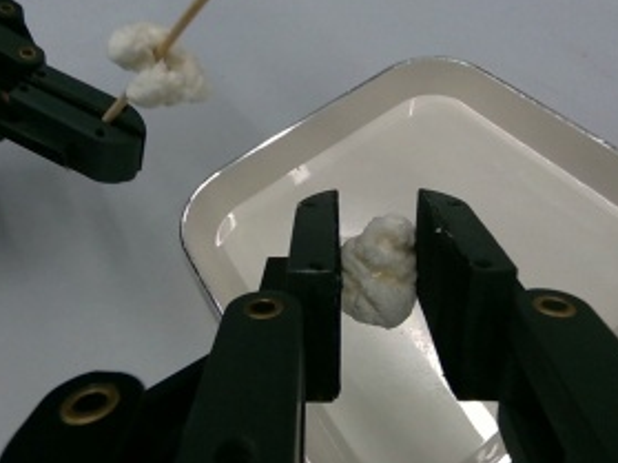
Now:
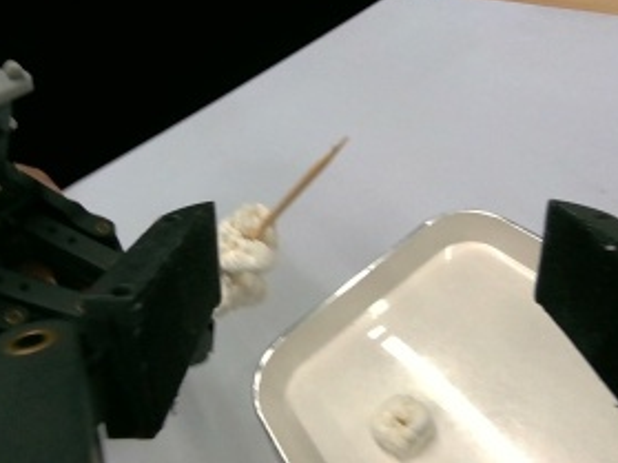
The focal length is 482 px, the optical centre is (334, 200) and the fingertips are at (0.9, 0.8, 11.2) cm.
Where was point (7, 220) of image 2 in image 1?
out of view
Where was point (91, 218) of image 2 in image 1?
out of view
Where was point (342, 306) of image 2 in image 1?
[283, 150]
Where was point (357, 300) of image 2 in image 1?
[302, 146]
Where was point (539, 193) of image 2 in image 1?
[520, 53]
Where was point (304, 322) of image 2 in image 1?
[242, 159]
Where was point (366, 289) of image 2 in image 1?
[312, 135]
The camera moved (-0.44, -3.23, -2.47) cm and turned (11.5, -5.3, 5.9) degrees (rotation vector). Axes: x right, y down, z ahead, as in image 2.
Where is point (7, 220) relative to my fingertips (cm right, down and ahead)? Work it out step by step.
In image 1: out of view, so can't triangulate
Estimated depth ≈ 18.5 cm
Right of the camera ≈ -12.7 cm
Down from the camera ≈ 0.8 cm
From the fingertips = (right, down, depth) - fingertips = (-12.7, 0.8, 18.5) - (0.9, 0.8, 11.2) = (-13.6, 0.0, 7.3) cm
Between the fingers? no
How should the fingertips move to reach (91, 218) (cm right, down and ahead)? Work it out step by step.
In image 1: out of view, so can't triangulate
Estimated depth ≈ 21.1 cm
Right of the camera = (x - centre x) * depth / focal length = (91 - 334) * 21.1 / 482 = -10.6 cm
Down from the camera = (y - centre y) * depth / focal length = (218 - 200) * 21.1 / 482 = 0.8 cm
From the fingertips = (right, down, depth) - fingertips = (-10.6, 0.8, 21.1) - (0.9, 0.8, 11.2) = (-11.5, 0.0, 9.9) cm
Between the fingers? no
